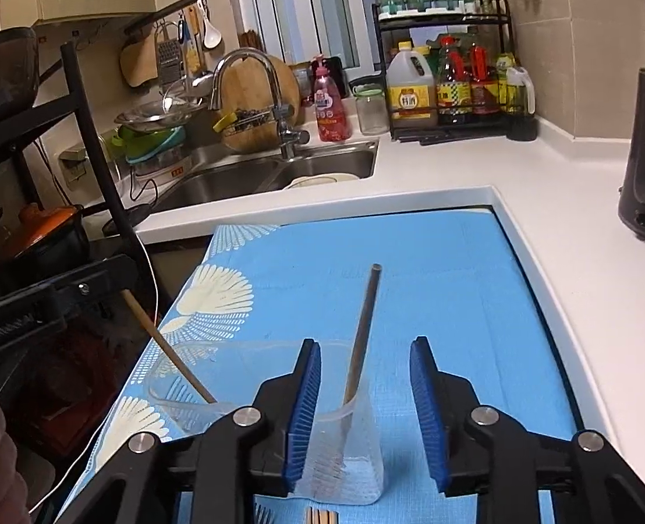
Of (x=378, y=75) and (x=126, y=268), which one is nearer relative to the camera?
(x=126, y=268)

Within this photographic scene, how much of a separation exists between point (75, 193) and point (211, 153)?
0.527 m

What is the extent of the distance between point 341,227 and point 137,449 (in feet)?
1.934

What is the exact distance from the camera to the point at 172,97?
107.7 centimetres

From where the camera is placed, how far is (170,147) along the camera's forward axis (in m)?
1.108

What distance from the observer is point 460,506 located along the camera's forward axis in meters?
0.226

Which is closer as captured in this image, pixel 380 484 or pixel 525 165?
pixel 380 484

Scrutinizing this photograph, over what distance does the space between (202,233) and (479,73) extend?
2.755 feet

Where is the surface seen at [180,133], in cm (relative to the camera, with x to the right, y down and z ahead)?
(-50.0, -43.9, 111.9)

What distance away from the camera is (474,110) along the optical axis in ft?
2.889

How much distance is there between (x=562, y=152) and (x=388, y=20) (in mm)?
587

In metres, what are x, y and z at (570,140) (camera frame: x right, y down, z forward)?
(0.523, -0.266, 0.598)

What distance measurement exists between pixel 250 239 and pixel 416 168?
379 millimetres

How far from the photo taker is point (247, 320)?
49.7 cm

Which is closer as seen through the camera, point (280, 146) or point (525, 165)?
point (525, 165)

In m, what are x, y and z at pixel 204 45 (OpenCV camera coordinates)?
(-0.430, -0.745, 1.032)

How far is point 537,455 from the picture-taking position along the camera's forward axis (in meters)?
0.060

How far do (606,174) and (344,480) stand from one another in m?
0.730

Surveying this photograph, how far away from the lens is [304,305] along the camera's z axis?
496mm

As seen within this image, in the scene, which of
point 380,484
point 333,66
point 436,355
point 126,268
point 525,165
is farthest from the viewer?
point 333,66

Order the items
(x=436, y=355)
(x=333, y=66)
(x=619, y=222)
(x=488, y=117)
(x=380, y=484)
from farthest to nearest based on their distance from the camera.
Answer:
1. (x=333, y=66)
2. (x=488, y=117)
3. (x=619, y=222)
4. (x=436, y=355)
5. (x=380, y=484)

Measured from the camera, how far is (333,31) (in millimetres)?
1067

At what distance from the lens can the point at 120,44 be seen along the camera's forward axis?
105.9 cm
